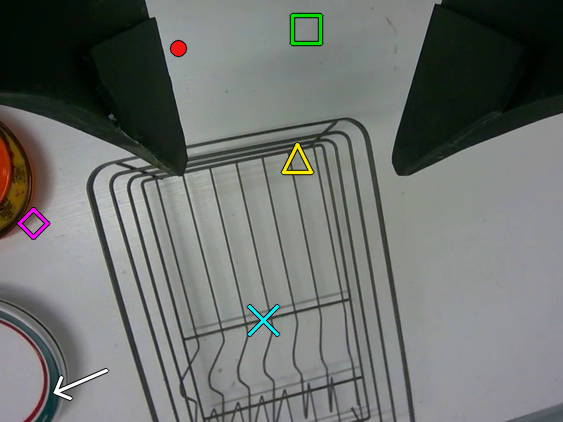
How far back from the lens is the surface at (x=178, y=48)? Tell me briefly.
Around 38.0 centimeters.
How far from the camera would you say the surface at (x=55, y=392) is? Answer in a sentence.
That's 38.5 centimeters.
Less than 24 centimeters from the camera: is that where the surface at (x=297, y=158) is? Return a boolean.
False
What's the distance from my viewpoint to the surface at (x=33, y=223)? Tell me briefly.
Somewhere near 38.4 centimeters.
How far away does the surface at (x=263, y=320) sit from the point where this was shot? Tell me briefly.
Estimated at 42.4 centimeters.
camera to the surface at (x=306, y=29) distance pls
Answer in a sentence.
It's 39.2 centimeters away.
